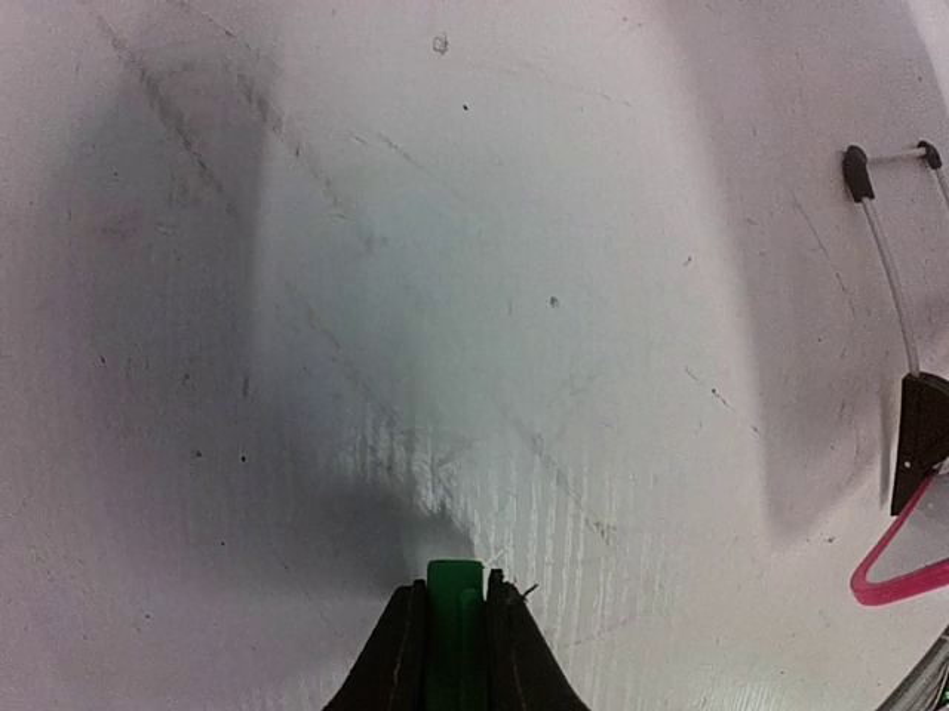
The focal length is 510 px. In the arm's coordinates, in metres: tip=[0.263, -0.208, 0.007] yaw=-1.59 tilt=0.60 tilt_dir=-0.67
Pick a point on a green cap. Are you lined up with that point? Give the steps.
Green cap: pixel (452, 639)
Going straight down, the gripper lands at: (463, 601)
Gap right in the picture ~ -0.010 m
Gap up in the picture ~ 0.005 m (measured parallel to the ground, though from here the point appears below the landing spot)
Picture right, in the arm's axes = (cos(yaw), sin(yaw)) = (cos(-1.59), sin(-1.59)) = (-0.019, -1.000)
Picture up, in the arm's axes = (-sin(yaw), cos(yaw)) = (1.000, -0.019)
Move = gap right * picture right + gap up * picture up = -0.010 * (-0.019, -1.000) + 0.005 * (1.000, -0.019) = (0.005, 0.010) m
New position = tip + move = (0.263, -0.208) + (0.005, 0.010) = (0.268, -0.198) m
Distance to move = sqrt(0.005**2 + 0.010**2) = 0.011 m
Lined up (within 0.02 m)? 0.011 < 0.02, so yes
